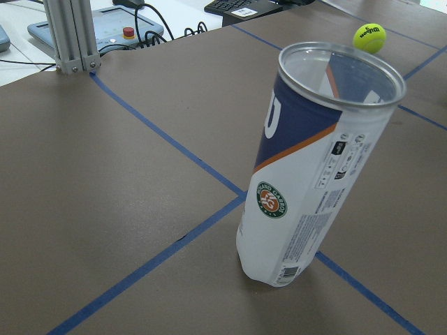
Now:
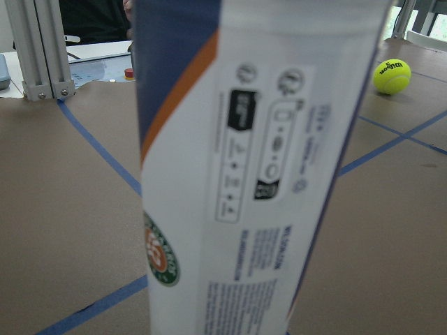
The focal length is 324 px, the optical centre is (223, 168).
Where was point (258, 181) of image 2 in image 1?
[338, 172]
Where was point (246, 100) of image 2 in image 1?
[341, 144]
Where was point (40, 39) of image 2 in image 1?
[72, 19]
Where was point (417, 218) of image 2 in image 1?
[387, 165]
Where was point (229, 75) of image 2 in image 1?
[337, 137]
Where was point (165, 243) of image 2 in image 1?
[280, 198]
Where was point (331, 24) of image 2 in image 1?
[378, 119]
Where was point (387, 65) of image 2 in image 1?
[367, 29]
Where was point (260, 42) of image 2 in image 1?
[352, 127]
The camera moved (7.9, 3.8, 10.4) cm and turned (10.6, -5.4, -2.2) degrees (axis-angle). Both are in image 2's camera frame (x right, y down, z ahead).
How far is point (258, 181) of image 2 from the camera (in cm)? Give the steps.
Same point in image 1: (338, 172)
Lens distortion: small
With the camera's turn undone = (338, 172) rotated by (-10.6, 5.4, 2.2) degrees = (375, 240)
Parallax in x = 375 − 258 = 117 px
Pixels from centre = 375 − 223 = 152 px
Depth = (focal length × move right − pixels from centre × move ahead) ÷ parallax = (324 × 7.9 − 152 × 10.4) ÷ 117 = (2559.6 − 1580.8) ÷ 117 = 978.8 ÷ 117 = 8.4 cm
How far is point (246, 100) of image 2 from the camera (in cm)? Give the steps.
Same point in image 1: (341, 144)
Lens distortion: small
With the camera's turn undone = (341, 144) rotated by (-10.6, 5.4, 2.2) degrees = (377, 210)
Parallax in x = 377 − 246 = 131 px
Pixels from centre = 377 − 223 = 154 px
Depth = (focal length × move right − pixels from centre × move ahead) ÷ parallax = (324 × 7.9 − 154 × 10.4) ÷ 131 = (2559.6 − 1601.6) ÷ 131 = 958 ÷ 131 = 7.3 cm
